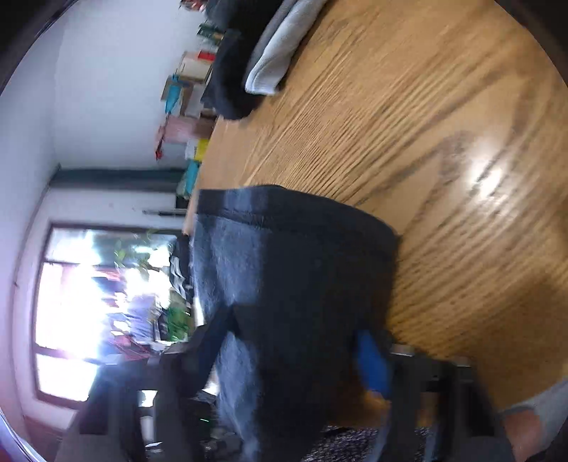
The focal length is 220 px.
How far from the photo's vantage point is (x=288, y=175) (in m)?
0.20

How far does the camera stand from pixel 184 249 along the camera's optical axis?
0.62 meters

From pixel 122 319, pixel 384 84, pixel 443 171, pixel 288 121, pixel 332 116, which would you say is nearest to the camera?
pixel 443 171

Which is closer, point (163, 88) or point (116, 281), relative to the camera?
point (163, 88)

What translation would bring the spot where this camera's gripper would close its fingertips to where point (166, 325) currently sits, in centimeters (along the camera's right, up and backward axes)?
(-44.9, -25.1, -56.8)

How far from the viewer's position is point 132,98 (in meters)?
1.65

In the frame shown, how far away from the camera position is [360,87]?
126 mm

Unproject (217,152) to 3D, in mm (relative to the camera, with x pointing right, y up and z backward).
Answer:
(-168, 237, -483)

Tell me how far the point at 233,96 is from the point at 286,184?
198 millimetres

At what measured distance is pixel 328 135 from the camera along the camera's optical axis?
6.18 inches

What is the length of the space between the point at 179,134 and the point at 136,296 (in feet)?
7.44

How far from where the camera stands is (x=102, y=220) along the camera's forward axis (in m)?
2.15

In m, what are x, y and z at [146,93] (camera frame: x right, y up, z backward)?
(-1.636, 1.823, -1.691)

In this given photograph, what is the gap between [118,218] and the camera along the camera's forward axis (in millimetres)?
2289

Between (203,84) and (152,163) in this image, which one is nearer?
(203,84)

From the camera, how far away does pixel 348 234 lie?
9.5cm

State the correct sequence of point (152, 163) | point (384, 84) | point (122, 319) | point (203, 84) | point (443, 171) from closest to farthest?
point (443, 171)
point (384, 84)
point (203, 84)
point (122, 319)
point (152, 163)

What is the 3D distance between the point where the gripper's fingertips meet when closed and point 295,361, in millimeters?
37

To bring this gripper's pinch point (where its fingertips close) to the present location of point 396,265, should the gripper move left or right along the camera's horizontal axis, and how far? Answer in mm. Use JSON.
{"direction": "right", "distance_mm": 59}

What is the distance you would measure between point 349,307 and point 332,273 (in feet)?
0.06

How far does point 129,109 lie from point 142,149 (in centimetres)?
68.6

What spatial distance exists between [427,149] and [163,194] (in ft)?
10.84

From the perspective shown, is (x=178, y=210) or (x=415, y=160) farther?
(x=178, y=210)

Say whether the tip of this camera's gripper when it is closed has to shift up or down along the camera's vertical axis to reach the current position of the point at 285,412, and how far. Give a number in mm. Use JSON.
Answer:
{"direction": "down", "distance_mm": 59}

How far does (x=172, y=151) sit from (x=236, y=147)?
287.7 centimetres

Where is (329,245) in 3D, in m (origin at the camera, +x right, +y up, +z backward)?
(0.019, 0.001, -0.094)

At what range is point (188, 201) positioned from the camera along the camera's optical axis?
2.84 meters
